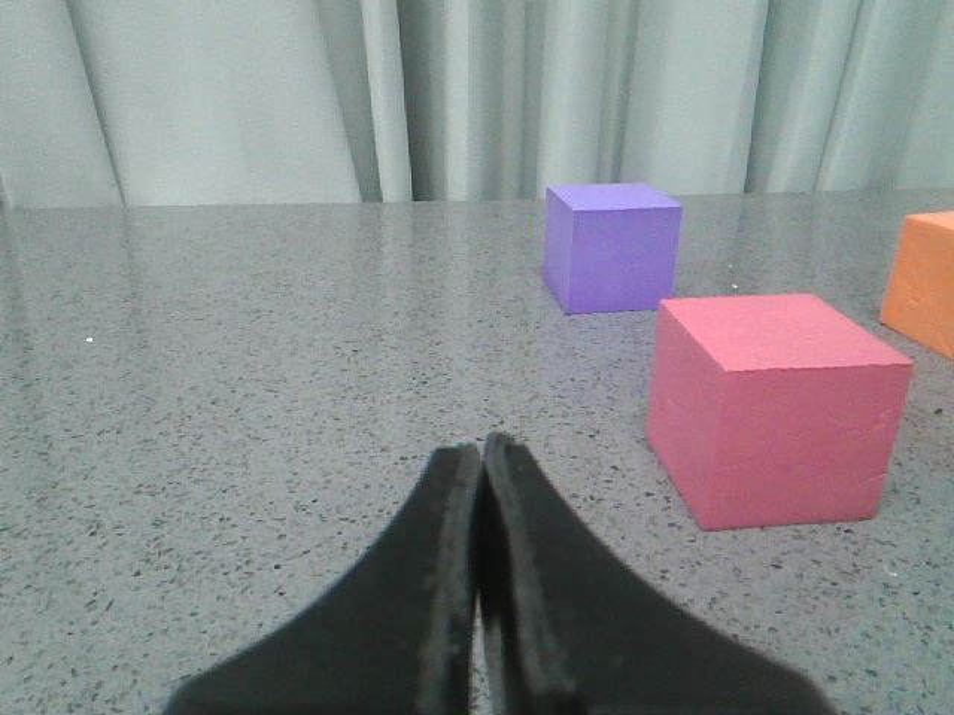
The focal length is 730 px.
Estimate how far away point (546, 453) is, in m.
0.280
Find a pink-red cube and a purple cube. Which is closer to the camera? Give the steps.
Pink-red cube: at (775, 410), depth ≈ 22.4 cm
Purple cube: at (611, 248), depth ≈ 39.5 cm
Compare the depths: 22.4 < 39.5
Answer: pink-red cube
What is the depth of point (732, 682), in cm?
5.9
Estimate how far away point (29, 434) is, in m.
0.292
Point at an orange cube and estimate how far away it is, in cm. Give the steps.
Pixel: (924, 282)
Edge pixels: (917, 213), (917, 341)
Apparent size = 341 - 213 = 128 px
Real size ≈ 6.5 cm
Depth = focal length × real size / apparent size = 730 × 6.5 / 128 = 37.1 cm
